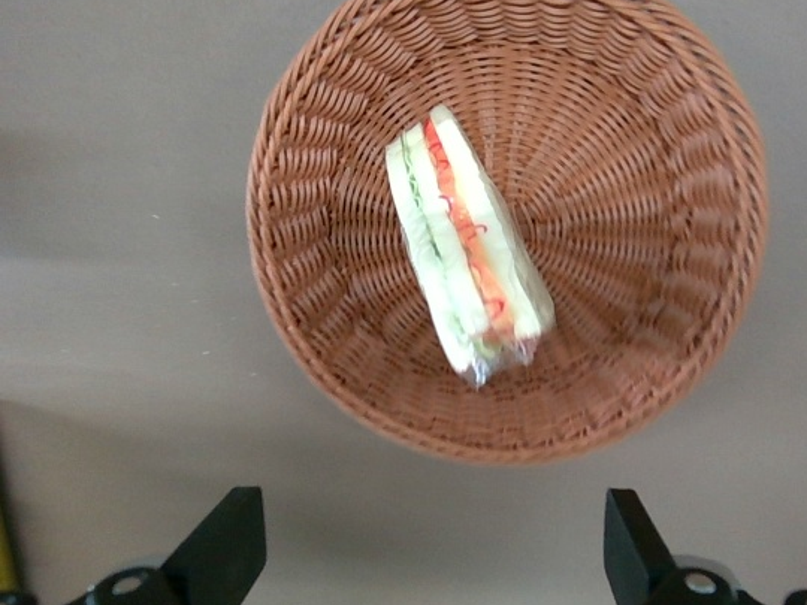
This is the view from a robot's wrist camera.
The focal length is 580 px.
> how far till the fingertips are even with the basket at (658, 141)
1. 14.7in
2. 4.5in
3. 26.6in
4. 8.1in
4
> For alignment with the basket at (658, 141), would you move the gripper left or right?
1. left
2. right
2
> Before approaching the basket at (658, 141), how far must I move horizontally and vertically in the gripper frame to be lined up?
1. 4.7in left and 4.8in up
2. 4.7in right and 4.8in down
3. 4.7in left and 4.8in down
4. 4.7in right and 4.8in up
4
